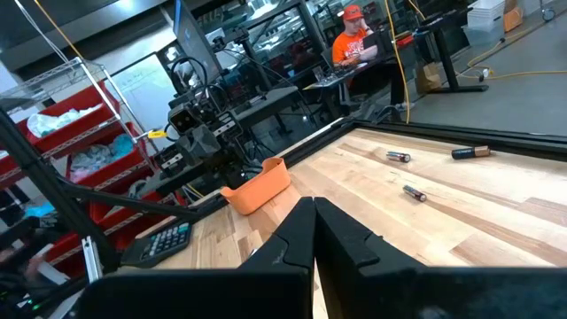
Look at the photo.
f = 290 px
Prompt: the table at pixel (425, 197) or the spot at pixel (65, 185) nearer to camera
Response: table at pixel (425, 197)

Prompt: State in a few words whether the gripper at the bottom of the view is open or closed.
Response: It looks closed.

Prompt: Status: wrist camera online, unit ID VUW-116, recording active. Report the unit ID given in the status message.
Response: VUW-116

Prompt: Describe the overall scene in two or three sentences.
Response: A tilted view shows a light wooden tabletop with a few small cylinders that look like batteries, an orange container and a dark device with buttons along its edge. Red bins on a wire rack stand to the left, with black robotic equipment beyond the table. In the background, a person in a red cap and a bright orange top sits at a workstation.

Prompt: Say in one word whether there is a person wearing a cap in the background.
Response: Yes

